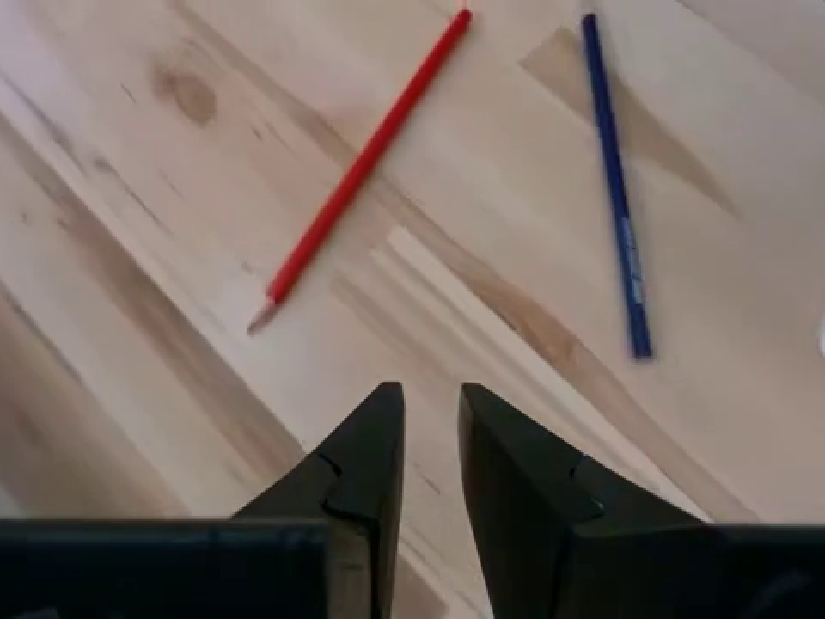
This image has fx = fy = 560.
Prompt: Horizontal centring check: should the dark blue pencil at (600, 88) move left or right, with the camera held still?
Response: Left.

Prompt: Which sideways direction is away from the red pencil at (284, 282) for the gripper, left or right?
Response: Right.

Prompt: vertically in the picture, does the red pencil at (284, 282) go down or up to reach the dark blue pencil at (600, 88)?
Response: Up.

